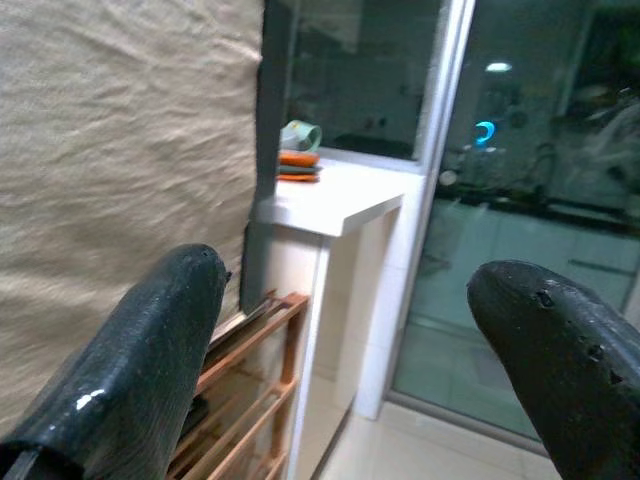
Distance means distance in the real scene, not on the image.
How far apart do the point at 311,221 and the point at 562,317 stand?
2.032ft

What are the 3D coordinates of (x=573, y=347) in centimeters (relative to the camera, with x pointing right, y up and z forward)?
(4.3, -1.8, 6.7)

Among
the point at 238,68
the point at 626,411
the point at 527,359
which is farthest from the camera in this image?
the point at 238,68

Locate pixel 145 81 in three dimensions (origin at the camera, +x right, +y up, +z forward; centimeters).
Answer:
(-12.9, 12.3, 31.8)

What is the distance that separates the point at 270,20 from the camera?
44.8 cm

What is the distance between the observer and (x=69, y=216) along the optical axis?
0.28 metres

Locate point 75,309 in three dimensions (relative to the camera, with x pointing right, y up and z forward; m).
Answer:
(-0.173, -0.052, 0.302)

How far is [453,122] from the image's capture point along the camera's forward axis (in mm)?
1051

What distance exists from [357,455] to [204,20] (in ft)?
3.46

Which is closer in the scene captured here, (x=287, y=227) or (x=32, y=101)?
(x=32, y=101)

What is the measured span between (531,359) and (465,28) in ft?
3.57

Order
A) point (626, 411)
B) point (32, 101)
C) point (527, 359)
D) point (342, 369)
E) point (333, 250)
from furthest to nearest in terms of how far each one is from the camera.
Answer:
point (342, 369)
point (333, 250)
point (32, 101)
point (527, 359)
point (626, 411)

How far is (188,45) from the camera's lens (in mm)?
351

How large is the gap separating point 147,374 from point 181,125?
1.101ft

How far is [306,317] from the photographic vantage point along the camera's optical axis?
0.72 meters

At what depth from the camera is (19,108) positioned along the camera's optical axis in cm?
24.8

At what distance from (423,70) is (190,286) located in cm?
107.6

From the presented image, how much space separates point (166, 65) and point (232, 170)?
132mm

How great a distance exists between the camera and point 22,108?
0.25 metres

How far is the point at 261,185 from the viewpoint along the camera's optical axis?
50.9 cm

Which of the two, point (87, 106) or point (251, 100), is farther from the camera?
point (251, 100)

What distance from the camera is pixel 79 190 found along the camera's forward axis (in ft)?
0.94
